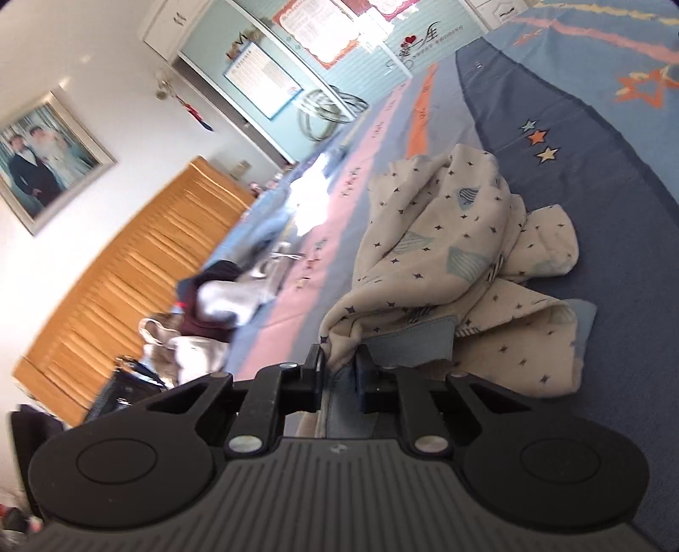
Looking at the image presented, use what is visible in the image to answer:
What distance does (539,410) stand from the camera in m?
0.060

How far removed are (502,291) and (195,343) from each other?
527mm

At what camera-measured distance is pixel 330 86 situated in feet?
7.072

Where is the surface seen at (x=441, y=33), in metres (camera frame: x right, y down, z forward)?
(0.702, -1.714, 1.647)

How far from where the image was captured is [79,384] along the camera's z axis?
101.0 centimetres

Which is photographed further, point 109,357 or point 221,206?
point 221,206

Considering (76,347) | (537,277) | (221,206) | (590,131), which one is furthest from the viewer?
(221,206)

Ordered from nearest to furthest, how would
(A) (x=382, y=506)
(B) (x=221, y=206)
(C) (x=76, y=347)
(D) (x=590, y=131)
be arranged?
(A) (x=382, y=506) → (D) (x=590, y=131) → (C) (x=76, y=347) → (B) (x=221, y=206)

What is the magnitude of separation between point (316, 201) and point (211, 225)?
1218 millimetres

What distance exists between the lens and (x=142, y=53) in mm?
1876

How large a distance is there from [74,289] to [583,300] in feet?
5.691

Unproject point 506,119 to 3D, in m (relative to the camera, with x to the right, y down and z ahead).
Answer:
(0.235, -0.225, 0.365)

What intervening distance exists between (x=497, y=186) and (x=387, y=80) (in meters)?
2.333

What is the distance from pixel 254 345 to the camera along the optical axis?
471mm

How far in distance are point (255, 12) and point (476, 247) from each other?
269.8 centimetres

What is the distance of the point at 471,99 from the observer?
51.7 cm

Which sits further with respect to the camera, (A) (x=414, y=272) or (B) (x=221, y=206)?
(B) (x=221, y=206)

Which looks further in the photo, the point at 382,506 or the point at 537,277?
the point at 537,277

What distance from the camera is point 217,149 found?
2.244 metres

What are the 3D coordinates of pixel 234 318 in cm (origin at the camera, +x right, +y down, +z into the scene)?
(-19.9, 7.5, 57.0)

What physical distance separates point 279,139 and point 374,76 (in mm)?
1001

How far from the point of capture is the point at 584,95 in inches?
10.07

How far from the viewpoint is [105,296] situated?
48.80 inches
